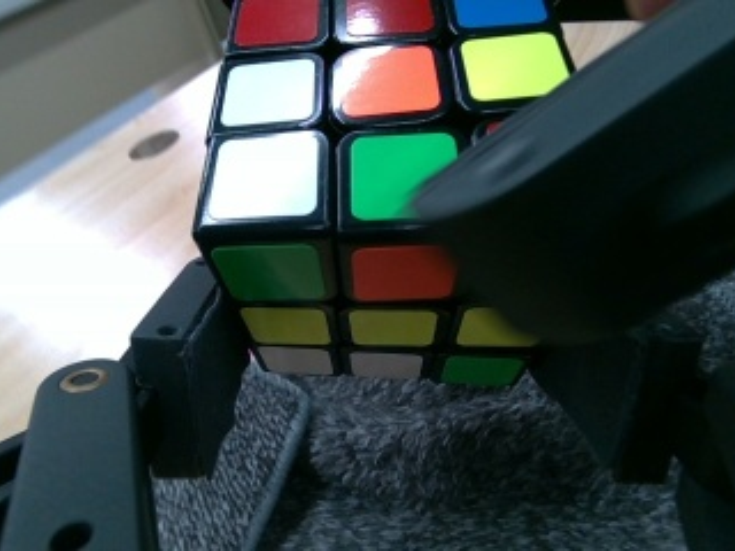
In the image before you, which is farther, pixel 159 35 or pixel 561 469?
pixel 159 35

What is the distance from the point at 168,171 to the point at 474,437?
337 mm

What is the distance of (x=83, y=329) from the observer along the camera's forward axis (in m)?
0.27

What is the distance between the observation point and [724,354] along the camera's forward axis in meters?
0.17

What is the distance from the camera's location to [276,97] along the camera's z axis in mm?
77

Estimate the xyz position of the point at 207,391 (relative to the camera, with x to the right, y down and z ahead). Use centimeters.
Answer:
(-2.6, 1.9, 7.8)

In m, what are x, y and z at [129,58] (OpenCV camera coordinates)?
(-0.753, -0.689, 1.529)

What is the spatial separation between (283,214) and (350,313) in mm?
23

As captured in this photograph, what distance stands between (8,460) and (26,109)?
5.299 ft

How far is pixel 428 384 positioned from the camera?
0.17m

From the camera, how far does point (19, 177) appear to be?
1.34m

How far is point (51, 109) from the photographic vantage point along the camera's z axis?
1.37 metres

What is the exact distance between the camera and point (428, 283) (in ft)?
0.25

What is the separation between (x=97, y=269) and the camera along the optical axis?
31.5cm

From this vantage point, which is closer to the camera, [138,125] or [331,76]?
[331,76]

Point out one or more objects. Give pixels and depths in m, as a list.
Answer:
- cloth (426,471): 0.158 m
- cube (345,230): 0.068 m

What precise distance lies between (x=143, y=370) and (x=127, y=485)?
0.082 ft

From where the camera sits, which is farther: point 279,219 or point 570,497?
point 570,497
